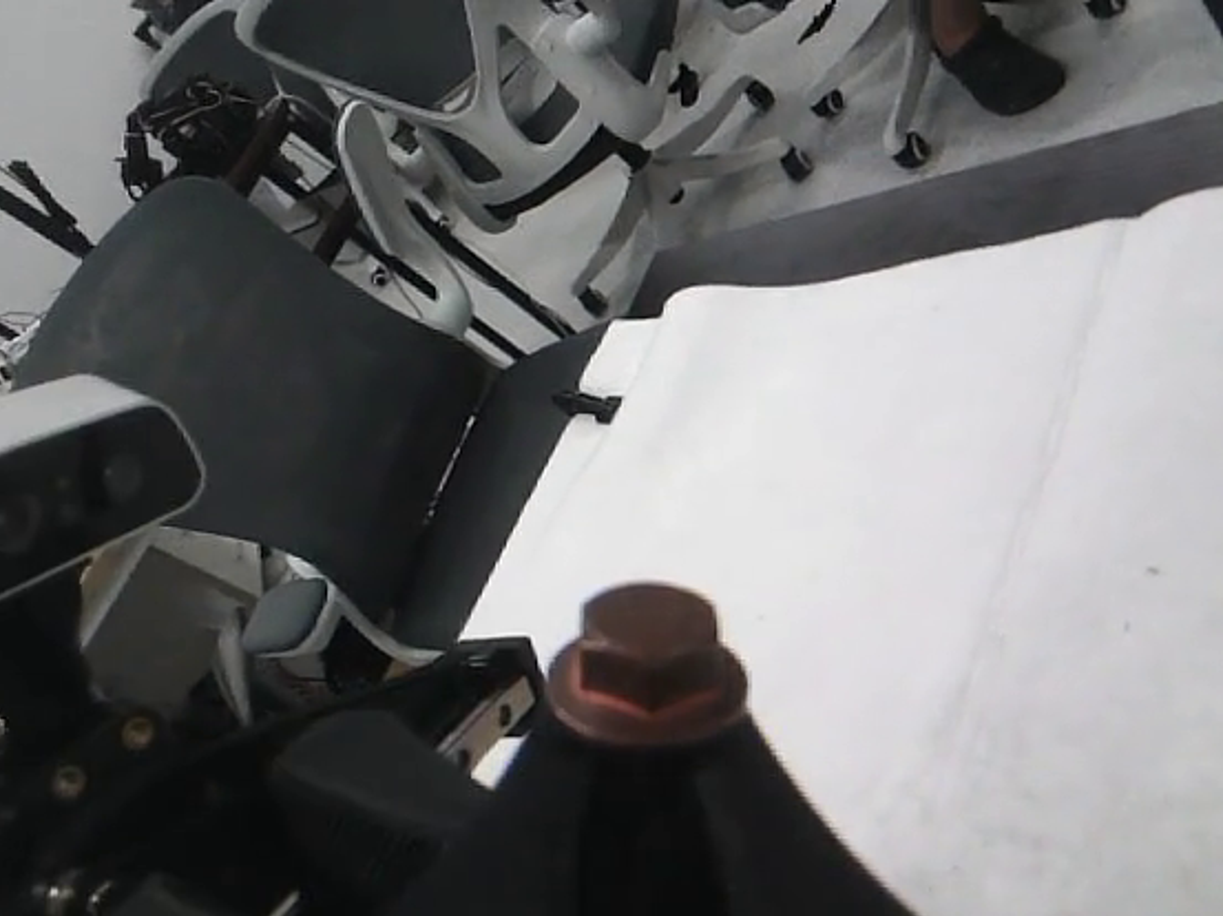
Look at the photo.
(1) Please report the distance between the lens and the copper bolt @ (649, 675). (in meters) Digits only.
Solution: 0.101
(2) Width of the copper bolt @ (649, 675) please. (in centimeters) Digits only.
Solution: 1.8
